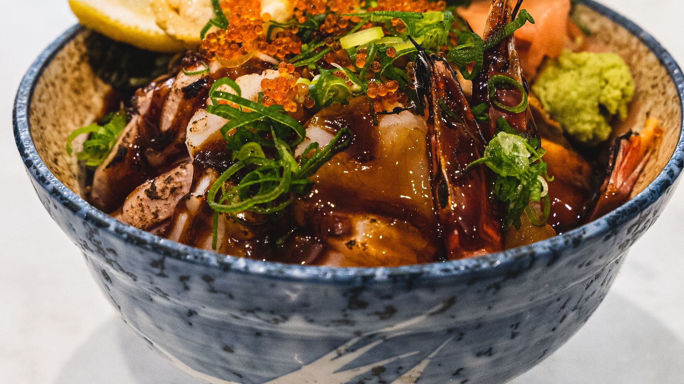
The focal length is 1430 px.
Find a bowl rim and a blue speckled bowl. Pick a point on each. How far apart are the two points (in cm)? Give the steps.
Bowl rim: pixel (369, 276), depth ≈ 28.8 cm
Blue speckled bowl: pixel (335, 311), depth ≈ 29.3 cm
Offset across the image ≈ 1.0 cm
Depth offset = 29.3 - 28.8 = 0.5 cm
Distance = √(offset across the image² + depth offset²) = √(1.0² + 0.5²) = 1.1 cm
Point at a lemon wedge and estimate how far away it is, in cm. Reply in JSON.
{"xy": [126, 13], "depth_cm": 39.5}
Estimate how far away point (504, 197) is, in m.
0.323
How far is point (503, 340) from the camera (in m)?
0.313
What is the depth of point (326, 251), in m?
0.315
